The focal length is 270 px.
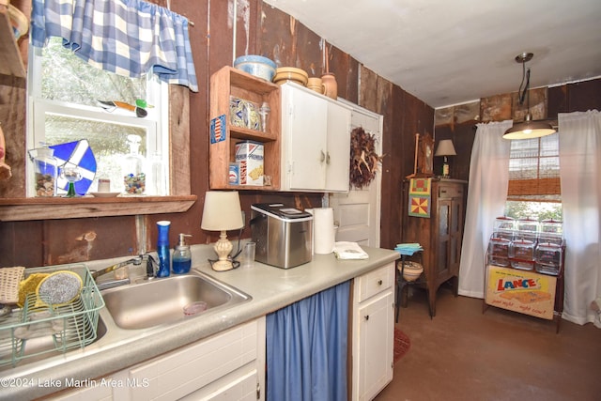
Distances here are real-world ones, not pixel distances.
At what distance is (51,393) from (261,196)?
1.29 metres

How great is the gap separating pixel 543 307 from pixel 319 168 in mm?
2707

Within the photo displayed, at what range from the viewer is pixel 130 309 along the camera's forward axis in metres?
1.13

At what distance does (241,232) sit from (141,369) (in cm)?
96

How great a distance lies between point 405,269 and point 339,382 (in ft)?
5.67

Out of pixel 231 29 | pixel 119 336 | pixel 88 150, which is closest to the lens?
pixel 119 336

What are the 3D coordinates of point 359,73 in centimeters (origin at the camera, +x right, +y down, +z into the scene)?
(54, -117, 253)

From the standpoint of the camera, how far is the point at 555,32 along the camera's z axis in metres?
2.01

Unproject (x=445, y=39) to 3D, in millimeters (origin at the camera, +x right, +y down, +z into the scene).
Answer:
(1125, -1245, 2121)

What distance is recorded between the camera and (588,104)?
9.14ft

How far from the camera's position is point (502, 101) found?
3.29m

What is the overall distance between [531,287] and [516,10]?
2.46 meters

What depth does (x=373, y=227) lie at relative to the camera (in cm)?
285

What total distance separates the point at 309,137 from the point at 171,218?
2.91ft

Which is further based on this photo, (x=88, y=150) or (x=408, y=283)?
(x=408, y=283)

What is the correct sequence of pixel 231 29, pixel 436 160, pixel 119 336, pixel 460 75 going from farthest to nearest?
1. pixel 436 160
2. pixel 460 75
3. pixel 231 29
4. pixel 119 336

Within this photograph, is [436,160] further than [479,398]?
Yes

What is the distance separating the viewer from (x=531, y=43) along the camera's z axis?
2160 mm

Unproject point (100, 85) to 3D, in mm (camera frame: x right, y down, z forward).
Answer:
(-930, -532, 1270)

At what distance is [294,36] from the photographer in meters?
1.93

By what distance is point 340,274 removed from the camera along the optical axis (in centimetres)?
133

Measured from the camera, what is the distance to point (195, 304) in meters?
1.16
